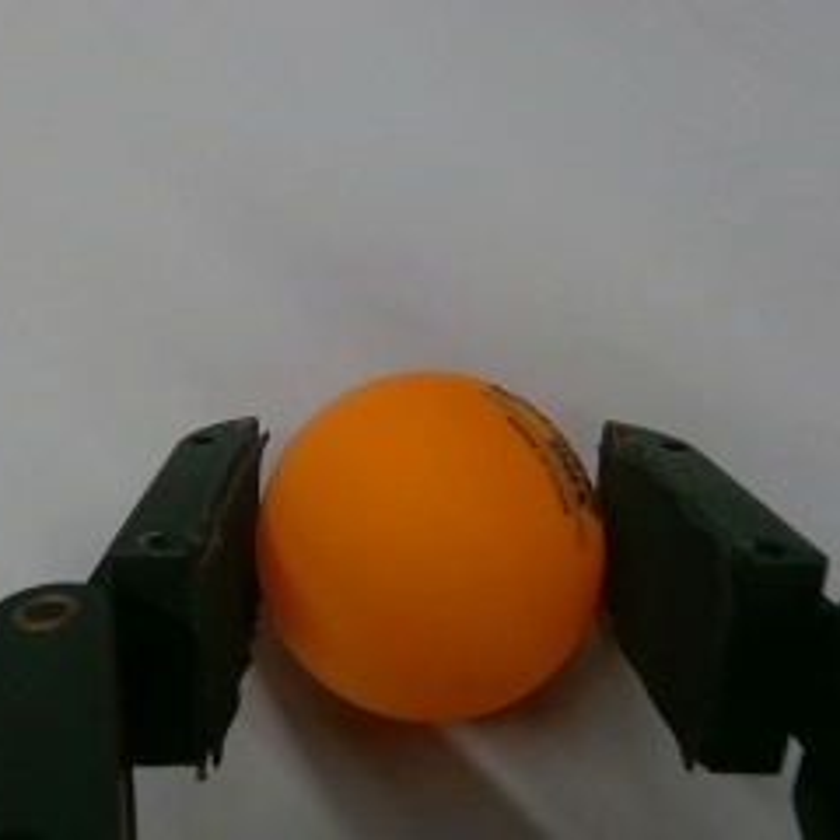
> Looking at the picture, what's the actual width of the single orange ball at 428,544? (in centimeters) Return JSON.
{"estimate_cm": 3.5}
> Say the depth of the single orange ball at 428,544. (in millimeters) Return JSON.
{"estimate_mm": 70}
